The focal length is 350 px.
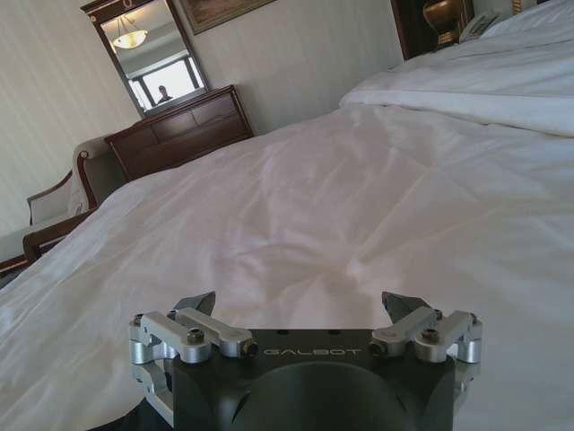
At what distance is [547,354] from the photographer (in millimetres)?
211

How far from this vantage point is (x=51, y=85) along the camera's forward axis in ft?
10.322

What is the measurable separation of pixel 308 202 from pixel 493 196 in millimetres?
266

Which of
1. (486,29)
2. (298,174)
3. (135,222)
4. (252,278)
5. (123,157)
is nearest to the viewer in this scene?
(252,278)

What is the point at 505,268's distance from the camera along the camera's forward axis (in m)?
0.278

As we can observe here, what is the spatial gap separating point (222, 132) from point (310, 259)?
2679 mm

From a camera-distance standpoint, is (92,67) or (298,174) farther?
(92,67)

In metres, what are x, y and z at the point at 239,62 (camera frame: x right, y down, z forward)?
(-0.398, -1.422, 3.185)

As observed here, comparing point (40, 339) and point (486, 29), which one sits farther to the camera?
point (486, 29)

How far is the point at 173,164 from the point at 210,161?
6.237 ft

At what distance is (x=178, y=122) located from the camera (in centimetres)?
288.4

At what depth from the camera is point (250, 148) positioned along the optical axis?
1223 mm

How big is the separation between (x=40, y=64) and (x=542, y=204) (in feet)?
12.727

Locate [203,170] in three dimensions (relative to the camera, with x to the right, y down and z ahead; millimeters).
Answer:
(-253, -154, 1117)

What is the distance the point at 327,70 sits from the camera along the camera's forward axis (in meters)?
3.255

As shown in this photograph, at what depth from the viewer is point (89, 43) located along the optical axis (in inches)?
120.03

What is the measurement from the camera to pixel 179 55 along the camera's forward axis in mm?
3105

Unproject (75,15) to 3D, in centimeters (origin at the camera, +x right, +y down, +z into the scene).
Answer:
(-176.5, -173.3, 297.3)

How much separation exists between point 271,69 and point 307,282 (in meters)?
3.189

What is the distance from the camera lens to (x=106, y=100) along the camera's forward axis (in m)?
3.219

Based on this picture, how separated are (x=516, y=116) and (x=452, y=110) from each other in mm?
173

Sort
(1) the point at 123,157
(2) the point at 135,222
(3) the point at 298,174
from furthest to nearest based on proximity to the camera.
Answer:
(1) the point at 123,157 → (2) the point at 135,222 → (3) the point at 298,174

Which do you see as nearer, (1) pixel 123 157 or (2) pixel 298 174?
(2) pixel 298 174
